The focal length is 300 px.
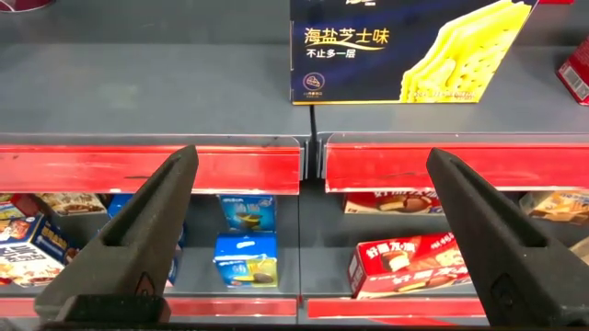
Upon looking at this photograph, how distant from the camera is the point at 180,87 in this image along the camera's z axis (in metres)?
0.271

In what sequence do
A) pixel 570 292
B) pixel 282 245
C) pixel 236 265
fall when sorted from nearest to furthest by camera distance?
pixel 570 292
pixel 236 265
pixel 282 245

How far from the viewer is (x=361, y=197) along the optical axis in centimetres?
58.0

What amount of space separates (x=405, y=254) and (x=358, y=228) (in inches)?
5.49

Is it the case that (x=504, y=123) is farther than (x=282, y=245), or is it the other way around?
(x=282, y=245)

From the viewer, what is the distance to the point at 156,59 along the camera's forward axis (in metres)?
0.299

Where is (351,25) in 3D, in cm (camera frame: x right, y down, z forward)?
(3.9, -9.4, 20.2)

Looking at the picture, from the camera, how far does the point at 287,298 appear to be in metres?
0.544

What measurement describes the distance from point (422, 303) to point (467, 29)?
47.9 cm

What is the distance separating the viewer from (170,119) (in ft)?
0.805

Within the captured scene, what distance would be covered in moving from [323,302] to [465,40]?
473 mm

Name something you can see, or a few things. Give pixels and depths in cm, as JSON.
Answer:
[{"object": "navy cracker box", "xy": [404, 51], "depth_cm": 21.6}]

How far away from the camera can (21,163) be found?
232 millimetres

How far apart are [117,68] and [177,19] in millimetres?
103

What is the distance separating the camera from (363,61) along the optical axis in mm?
222

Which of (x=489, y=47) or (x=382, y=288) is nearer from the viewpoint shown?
(x=489, y=47)

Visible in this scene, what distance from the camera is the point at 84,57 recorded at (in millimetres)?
303

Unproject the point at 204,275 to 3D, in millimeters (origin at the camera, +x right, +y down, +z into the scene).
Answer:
(-168, 211, 570)
